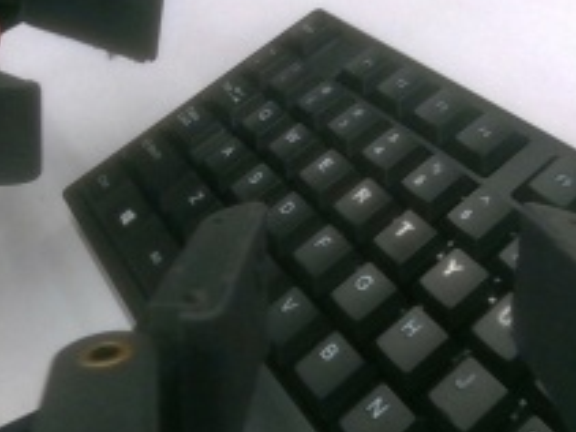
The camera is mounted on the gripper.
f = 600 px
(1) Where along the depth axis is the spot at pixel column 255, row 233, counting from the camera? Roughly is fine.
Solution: 9 centimetres.
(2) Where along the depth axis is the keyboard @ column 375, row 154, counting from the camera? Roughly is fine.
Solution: 18 centimetres.
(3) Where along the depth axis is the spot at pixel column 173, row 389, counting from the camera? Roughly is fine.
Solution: 7 centimetres.
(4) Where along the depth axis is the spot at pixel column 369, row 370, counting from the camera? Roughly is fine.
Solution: 14 centimetres.
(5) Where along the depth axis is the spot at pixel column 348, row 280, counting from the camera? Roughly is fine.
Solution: 16 centimetres.
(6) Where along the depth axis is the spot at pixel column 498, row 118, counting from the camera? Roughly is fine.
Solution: 17 centimetres.
